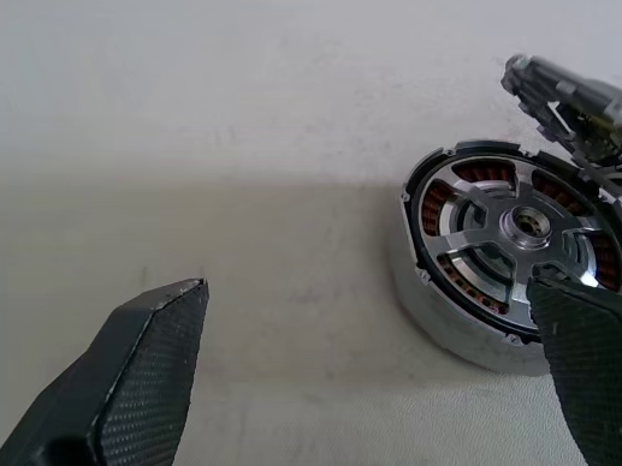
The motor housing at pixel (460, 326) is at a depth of 156 millimeters.
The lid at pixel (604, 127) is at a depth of 139 millimeters.
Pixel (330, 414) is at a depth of 155 millimeters.
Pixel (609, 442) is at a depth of 73 millimeters.
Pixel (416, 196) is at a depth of 179 millimeters.
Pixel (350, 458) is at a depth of 148 millimeters.
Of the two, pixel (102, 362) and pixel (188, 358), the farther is pixel (188, 358).
